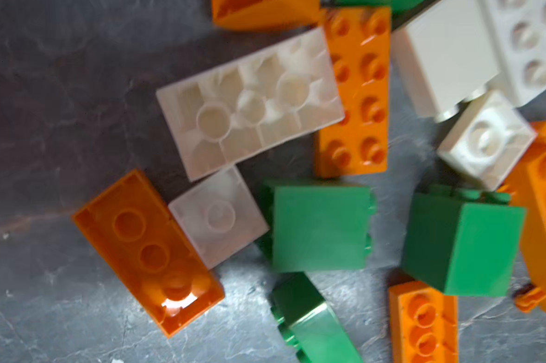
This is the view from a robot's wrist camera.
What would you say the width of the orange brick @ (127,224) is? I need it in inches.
Roughly 1.2 inches.
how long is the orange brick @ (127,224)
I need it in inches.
Roughly 2.5 inches.
